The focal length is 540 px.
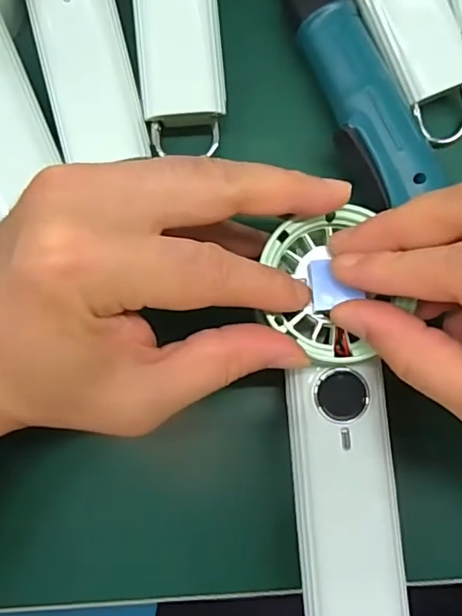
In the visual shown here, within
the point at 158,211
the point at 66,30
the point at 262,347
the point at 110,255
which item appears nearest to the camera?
the point at 110,255

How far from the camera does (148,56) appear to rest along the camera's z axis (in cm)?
25.6

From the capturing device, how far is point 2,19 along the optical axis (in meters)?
0.254

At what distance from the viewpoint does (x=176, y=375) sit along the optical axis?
18.6cm

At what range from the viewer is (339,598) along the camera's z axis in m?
0.212

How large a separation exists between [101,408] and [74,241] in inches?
2.27

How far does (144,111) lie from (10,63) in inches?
2.51

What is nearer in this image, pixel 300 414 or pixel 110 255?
pixel 110 255

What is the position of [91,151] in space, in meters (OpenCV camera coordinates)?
(-0.065, -0.073, 0.252)

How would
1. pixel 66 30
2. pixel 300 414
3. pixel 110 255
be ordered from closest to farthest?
pixel 110 255 < pixel 300 414 < pixel 66 30

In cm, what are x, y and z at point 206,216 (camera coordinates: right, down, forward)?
(-0.8, -3.2, 18.6)

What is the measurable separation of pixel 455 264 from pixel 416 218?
0.026 metres

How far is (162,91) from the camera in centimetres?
25.5

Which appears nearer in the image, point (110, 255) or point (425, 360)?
point (110, 255)

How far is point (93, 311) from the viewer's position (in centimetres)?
15.9

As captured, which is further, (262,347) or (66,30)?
(66,30)

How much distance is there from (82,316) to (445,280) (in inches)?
4.39

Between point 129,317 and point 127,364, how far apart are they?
0.60 inches

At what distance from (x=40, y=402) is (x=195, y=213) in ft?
0.260

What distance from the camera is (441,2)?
258 millimetres

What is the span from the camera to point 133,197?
171 mm

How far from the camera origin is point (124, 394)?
179 millimetres

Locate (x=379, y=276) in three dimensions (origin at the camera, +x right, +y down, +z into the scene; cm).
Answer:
(5.2, -1.1, 18.8)
